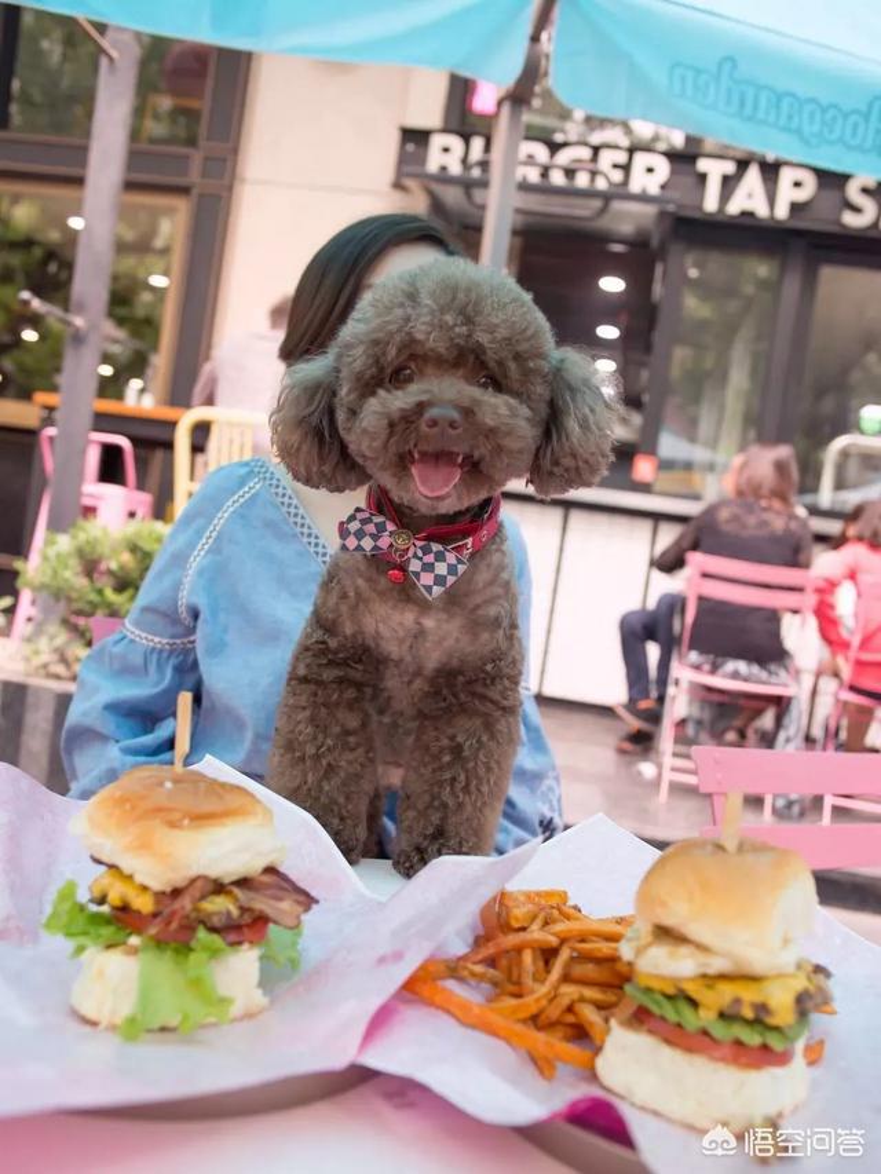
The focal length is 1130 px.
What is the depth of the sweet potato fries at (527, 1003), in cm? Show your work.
Endpoints: (420, 965), (592, 1070)
Real size: about 15.8 cm
Apparent size = sqrt((592 - 420)^2 + (1070 - 965)^2) = 202 px
Depth = focal length * real size / apparent size = 1130 * 15.8 / 202 = 88.4 cm
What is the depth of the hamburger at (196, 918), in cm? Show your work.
Endpoints: (52, 901), (316, 901)
Real size: about 18.9 cm
Apparent size = 316 - 52 = 264 px
Depth = focal length * real size / apparent size = 1130 * 18.9 / 264 = 80.9 cm
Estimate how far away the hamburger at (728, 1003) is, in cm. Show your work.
Endpoints: (713, 839), (713, 1130)
Real size: about 19.4 cm
Apparent size = 1130 - 839 = 291 px
Depth = focal length * real size / apparent size = 1130 * 19.4 / 291 = 75.3 cm
